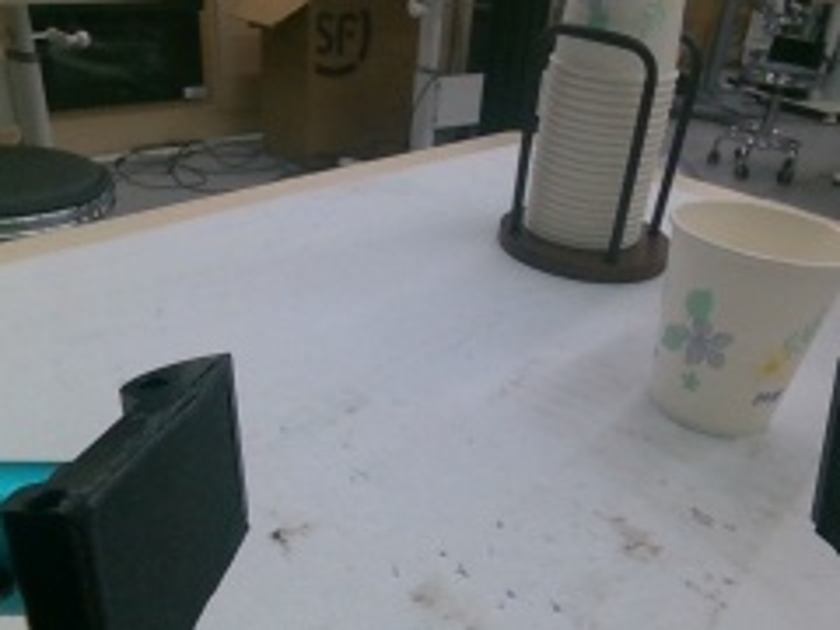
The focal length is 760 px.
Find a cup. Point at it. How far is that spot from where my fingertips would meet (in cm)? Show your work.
Where the fingertips would meet: pixel (527, 441), depth: about 11.4 cm
Cup: pixel (764, 260), depth: about 26.4 cm
Ahead = object depth - fingertip depth = 26.4 - 11.4 = 15.0 cm
Right of the fingertips: about 9.6 cm
Down from the fingertips: about -5.3 cm
Straight-line distance = sqrt(ahead^2 + right^2 + down^2) = sqrt(15.0^2 + 9.6^2 + (-5.3)^2) = 18.6 cm
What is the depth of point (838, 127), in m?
4.071
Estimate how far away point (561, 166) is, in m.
0.433
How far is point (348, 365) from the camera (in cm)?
33.2
